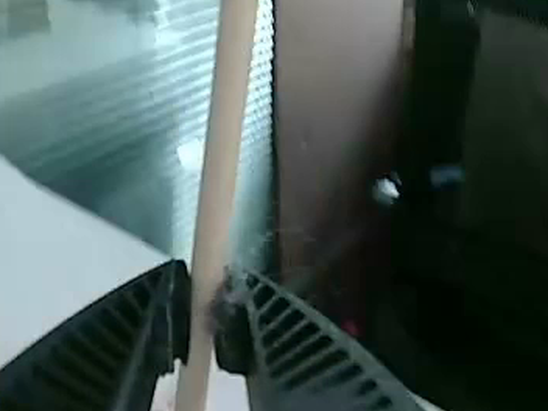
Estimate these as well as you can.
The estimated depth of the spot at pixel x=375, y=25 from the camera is 143.1 cm.
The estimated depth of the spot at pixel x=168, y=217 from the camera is 113.1 cm.
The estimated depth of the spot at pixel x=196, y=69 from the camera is 107.9 cm.
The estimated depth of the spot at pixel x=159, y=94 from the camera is 102.6 cm.
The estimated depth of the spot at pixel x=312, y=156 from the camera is 135.1 cm.
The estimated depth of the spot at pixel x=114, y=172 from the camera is 99.6 cm.
